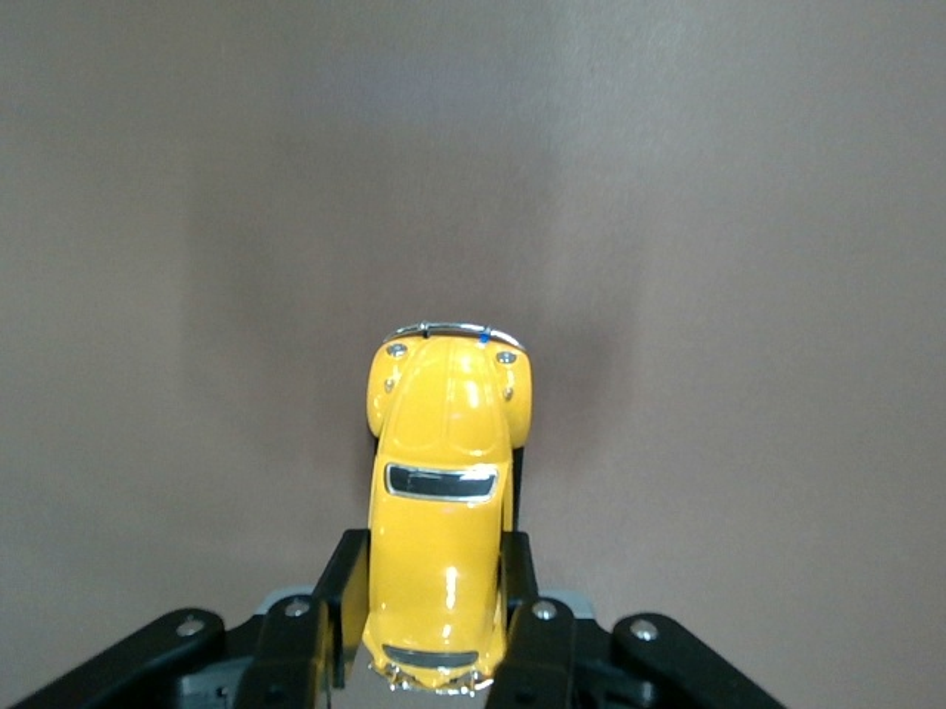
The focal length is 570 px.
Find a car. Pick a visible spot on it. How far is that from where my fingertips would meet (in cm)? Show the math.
Where the fingertips would meet: at (439, 564), depth ≈ 16.4 cm
Car: at (448, 383), depth ≈ 15.2 cm
Ahead = object depth - fingertip depth = 15.2 - 16.4 = -1.2 cm
Right of the fingertips ≈ 0.3 cm
Down from the fingertips ≈ -5.3 cm
Distance = √(ahead² + right² + down²) = √((-1.2)² + 0.3² + (-5.3)²) = 5.4 cm
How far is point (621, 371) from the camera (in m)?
0.175
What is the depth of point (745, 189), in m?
0.169
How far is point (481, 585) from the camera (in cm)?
15.0
